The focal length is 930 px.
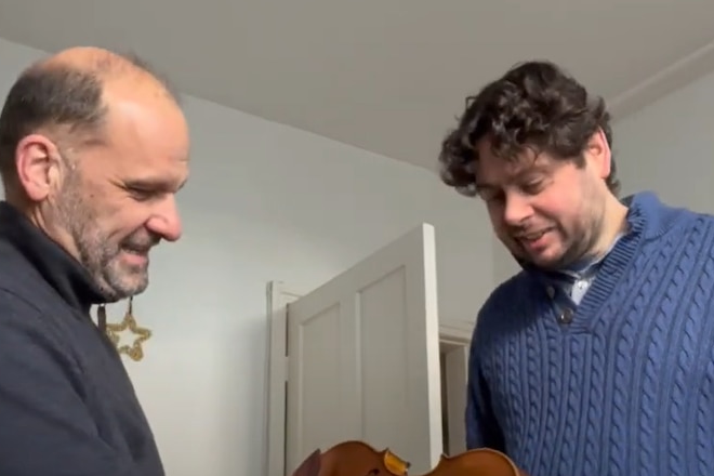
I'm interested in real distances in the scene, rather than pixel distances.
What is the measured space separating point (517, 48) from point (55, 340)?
6.84 feet

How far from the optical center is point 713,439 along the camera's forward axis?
127 cm

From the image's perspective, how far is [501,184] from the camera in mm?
1507

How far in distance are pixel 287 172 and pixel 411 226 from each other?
50 centimetres

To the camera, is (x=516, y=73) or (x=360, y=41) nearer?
(x=516, y=73)

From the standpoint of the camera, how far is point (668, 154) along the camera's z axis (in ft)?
9.36

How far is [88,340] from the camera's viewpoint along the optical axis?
1.02m

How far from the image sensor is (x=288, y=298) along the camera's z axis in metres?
2.89

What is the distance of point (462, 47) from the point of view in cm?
271

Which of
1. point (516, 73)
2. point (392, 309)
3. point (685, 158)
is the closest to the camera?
point (516, 73)

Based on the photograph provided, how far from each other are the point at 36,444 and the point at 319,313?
6.31 feet

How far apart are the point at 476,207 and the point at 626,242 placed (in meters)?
2.03

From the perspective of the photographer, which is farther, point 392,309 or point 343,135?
point 343,135

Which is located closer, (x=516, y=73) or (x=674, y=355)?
(x=674, y=355)

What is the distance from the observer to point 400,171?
3325 millimetres

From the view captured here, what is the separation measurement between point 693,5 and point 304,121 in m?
1.24

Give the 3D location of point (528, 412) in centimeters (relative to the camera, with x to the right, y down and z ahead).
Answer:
(27, 27, 145)

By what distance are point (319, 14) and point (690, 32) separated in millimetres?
1049

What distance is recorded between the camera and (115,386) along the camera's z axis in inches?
40.2

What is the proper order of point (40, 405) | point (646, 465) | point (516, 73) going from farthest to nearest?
point (516, 73)
point (646, 465)
point (40, 405)

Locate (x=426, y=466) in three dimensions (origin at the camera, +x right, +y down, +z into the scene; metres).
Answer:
(0.16, 0.52, 2.10)

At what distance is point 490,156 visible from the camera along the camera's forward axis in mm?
1520

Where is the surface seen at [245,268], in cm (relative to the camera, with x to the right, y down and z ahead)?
(-35, 10, 287)
